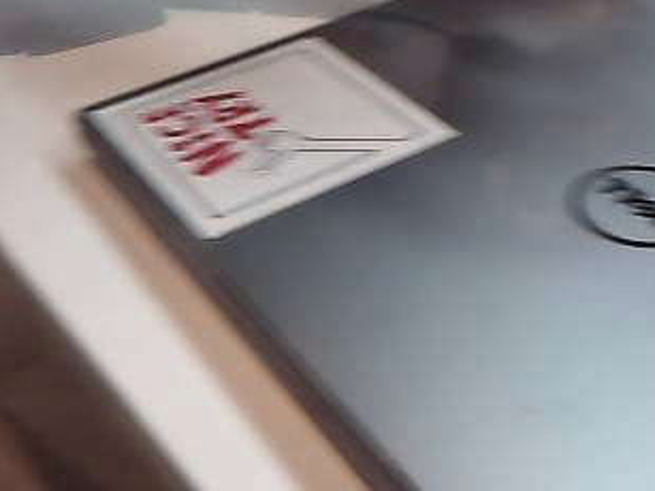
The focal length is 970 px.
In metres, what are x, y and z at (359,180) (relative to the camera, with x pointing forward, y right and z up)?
(0.300, 0.010, 0.020)

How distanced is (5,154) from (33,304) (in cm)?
8.0

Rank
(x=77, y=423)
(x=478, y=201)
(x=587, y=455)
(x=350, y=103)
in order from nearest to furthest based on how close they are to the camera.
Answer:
(x=587, y=455), (x=478, y=201), (x=350, y=103), (x=77, y=423)

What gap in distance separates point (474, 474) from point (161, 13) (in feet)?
0.988

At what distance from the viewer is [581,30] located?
362 mm

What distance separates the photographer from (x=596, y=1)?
38.0 centimetres

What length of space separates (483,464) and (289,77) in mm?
186

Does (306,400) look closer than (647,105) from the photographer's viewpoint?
Yes

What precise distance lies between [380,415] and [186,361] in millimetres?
69

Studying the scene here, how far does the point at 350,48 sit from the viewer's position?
14.48 inches

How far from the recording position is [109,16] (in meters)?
0.446

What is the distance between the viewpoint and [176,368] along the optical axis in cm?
27.0

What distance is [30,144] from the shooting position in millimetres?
366

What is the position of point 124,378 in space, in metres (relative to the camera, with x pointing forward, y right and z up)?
(0.268, -0.055, -0.037)

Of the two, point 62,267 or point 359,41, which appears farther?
point 359,41

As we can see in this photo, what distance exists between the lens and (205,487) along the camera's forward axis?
0.237 metres

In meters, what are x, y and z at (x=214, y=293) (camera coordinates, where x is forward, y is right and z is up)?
(0.283, -0.033, -0.014)

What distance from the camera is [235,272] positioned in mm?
272

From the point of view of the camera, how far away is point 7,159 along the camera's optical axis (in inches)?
14.14

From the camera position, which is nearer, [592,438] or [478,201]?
[592,438]

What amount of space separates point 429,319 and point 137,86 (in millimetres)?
196

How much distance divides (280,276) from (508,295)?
63 millimetres

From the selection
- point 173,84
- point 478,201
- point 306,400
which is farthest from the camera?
point 173,84
